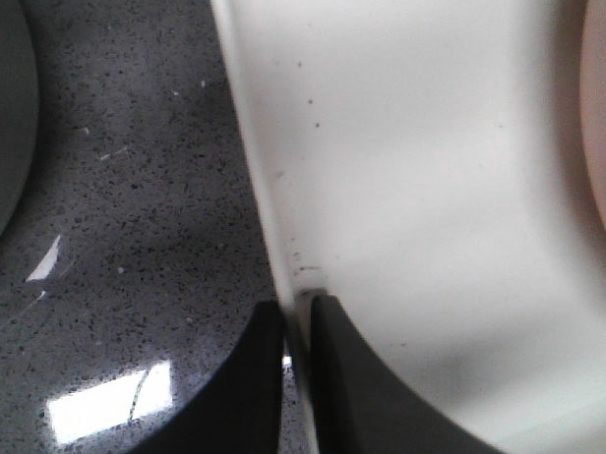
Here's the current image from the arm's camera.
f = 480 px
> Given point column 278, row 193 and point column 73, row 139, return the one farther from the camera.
point column 73, row 139
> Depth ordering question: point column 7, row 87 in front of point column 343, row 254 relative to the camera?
no
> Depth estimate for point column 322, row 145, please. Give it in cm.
12.7 centimetres
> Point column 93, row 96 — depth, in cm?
24.4 centimetres
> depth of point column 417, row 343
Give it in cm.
14.1 centimetres
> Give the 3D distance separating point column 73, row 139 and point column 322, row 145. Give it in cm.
16.8 centimetres
